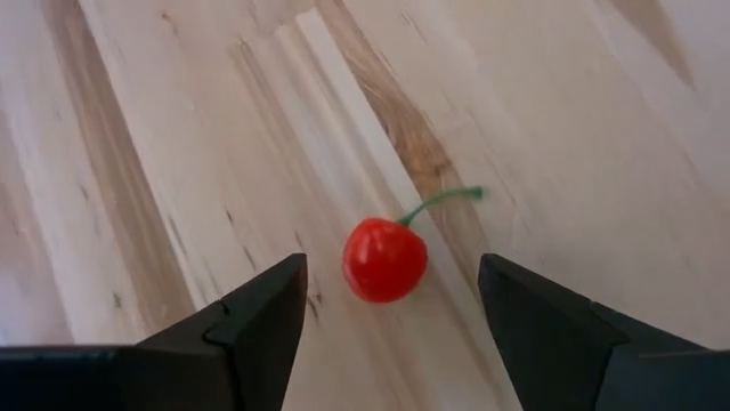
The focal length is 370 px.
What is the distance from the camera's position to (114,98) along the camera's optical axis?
0.143 m

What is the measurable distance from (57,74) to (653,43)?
0.230 m

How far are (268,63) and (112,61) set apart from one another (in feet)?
0.212

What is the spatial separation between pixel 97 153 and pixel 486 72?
14.9 cm

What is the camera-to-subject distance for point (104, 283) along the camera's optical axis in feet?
0.422

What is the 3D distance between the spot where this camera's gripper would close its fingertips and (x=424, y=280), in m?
0.016

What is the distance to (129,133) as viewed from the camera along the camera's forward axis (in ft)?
0.458

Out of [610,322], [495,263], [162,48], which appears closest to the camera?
[610,322]

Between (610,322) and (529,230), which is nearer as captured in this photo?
(610,322)

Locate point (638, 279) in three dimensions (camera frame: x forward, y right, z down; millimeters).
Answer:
(118, 87, 22)

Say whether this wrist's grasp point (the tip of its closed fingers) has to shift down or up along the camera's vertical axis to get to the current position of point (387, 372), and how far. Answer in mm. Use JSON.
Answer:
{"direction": "down", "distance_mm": 33}

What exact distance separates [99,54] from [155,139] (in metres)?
0.047

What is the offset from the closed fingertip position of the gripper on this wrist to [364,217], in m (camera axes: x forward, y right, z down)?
(0.018, -0.011, -0.016)

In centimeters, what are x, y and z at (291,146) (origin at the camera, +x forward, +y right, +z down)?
(13.4, -2.8, -2.3)

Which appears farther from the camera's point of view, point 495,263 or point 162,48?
point 162,48

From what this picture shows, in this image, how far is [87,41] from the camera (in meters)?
0.150

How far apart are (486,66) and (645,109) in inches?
2.24

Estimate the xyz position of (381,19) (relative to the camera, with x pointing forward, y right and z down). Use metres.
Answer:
(0.143, 0.005, -0.073)

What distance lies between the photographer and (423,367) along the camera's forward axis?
116 mm

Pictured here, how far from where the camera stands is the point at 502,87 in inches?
5.27

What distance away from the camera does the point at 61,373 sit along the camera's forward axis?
0.113 ft

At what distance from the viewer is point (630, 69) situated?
0.433ft

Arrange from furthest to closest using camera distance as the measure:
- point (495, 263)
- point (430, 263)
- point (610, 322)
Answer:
point (430, 263) > point (495, 263) > point (610, 322)

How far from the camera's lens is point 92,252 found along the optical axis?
131 millimetres

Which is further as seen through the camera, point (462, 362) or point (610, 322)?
point (462, 362)

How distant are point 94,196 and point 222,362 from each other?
0.116 meters

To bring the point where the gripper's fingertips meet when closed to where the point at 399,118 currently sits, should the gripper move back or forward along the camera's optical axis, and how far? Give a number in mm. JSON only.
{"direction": "forward", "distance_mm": 24}
